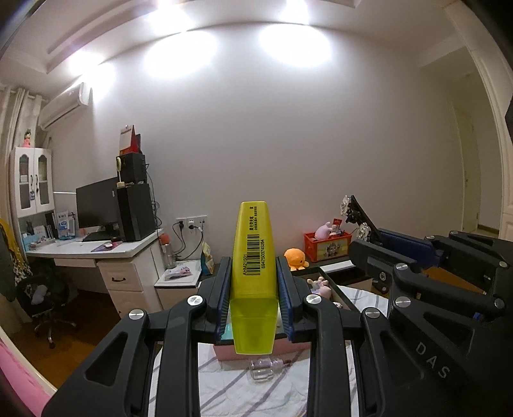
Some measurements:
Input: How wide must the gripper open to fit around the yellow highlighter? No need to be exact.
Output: About 1 inch.
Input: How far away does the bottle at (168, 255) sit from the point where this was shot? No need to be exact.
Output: About 52 inches.
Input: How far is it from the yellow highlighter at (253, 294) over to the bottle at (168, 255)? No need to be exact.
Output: About 55 inches.
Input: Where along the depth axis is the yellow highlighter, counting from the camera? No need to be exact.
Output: About 4 inches.
